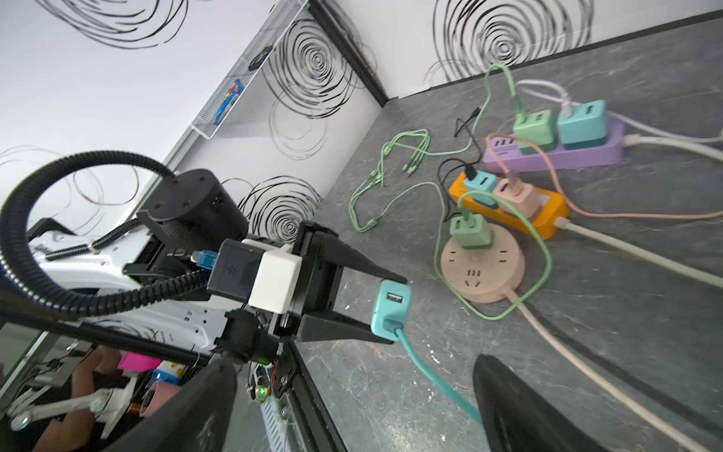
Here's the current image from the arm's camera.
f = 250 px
Q1. If you ran np.flipud on the photo, which side would the orange power strip at pixel column 553, row 203 appear on, right or left?
A1. right

Q2. Would a leftward sideways sweep of the gripper, in the camera's view, be the direction that could clip the plug at pixel column 583, row 129?
A2. no

Q3. Laying a cloth over one half of the frame, left or right, which half leaves the orange power strip at pixel column 553, row 203 uncovered?
A3. left

Q4. Looking at a transparency of this image from the side where it reads correctly, is the plug at pixel column 583, row 129 to the right or left?
A4. right

